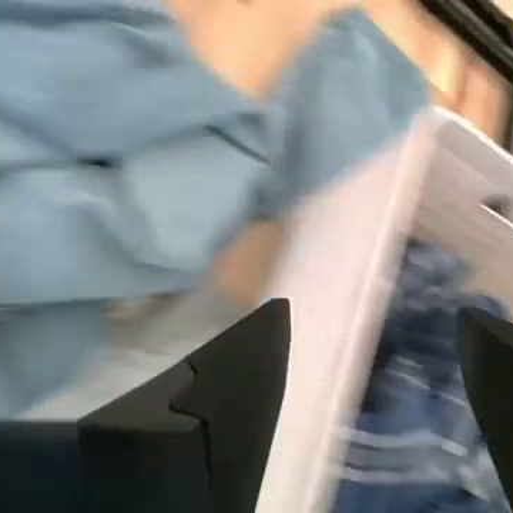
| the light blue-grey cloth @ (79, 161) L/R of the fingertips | Left |
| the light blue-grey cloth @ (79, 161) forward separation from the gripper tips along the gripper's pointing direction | 18 cm |
